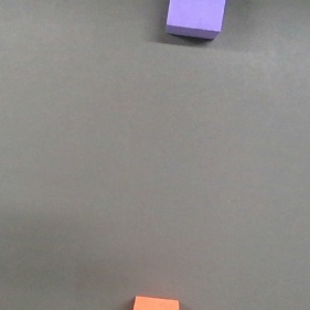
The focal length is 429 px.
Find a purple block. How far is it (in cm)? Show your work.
Position in the image: (199, 3)
Edge pixels: (169, 1), (224, 8)
Size in the image = √((224 − 169)² + (8 − 1)²) = 55 px
Physical size ≈ 6.1 cm
Depth = focal length × physical size ÷ size in the image = 429 × 6.1 ÷ 55 = 47.6 cm
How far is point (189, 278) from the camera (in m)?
0.587
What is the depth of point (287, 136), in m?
0.544
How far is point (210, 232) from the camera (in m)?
0.574
